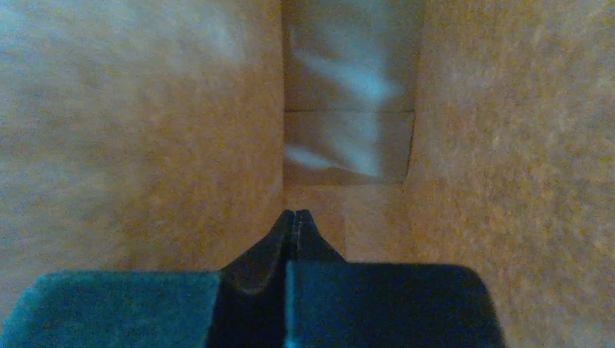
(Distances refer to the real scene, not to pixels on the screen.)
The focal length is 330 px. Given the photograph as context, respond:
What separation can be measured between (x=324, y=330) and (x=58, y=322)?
0.080ft

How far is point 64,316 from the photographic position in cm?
3.0

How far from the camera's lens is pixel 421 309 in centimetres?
3.0

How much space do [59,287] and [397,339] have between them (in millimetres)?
33

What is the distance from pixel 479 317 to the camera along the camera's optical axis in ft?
0.098

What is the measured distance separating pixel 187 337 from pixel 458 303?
0.025 metres

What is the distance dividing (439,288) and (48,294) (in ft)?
0.126

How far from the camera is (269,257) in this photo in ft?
0.288

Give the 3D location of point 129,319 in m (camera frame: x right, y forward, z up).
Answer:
(-0.016, 0.030, -0.013)

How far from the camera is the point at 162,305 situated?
0.101 feet

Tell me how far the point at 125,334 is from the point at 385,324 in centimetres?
2.4

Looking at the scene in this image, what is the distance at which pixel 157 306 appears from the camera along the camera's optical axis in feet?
0.100

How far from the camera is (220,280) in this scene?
35 millimetres

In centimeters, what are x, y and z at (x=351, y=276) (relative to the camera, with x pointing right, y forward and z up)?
(0.5, 3.3, -1.0)

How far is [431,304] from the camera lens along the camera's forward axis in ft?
0.101

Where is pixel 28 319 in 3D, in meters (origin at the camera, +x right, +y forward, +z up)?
(-0.026, 0.030, -0.013)

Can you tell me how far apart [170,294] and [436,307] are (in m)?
0.025

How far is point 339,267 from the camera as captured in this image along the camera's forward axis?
3.4 cm
